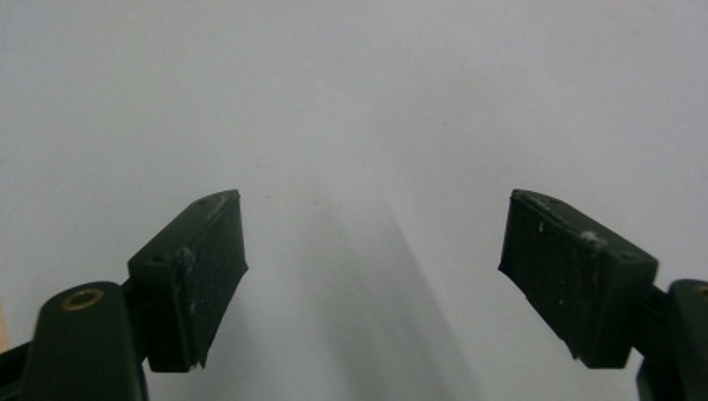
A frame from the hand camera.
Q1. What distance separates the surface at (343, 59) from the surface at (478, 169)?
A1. roughly 8.2 centimetres

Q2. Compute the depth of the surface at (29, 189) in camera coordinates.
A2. roughly 13.5 centimetres

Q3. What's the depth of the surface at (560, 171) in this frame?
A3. roughly 16.4 centimetres

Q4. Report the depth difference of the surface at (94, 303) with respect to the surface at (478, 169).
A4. roughly -9.6 centimetres

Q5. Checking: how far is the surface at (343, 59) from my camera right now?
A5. roughly 17.4 centimetres

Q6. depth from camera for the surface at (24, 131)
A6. roughly 14.4 centimetres

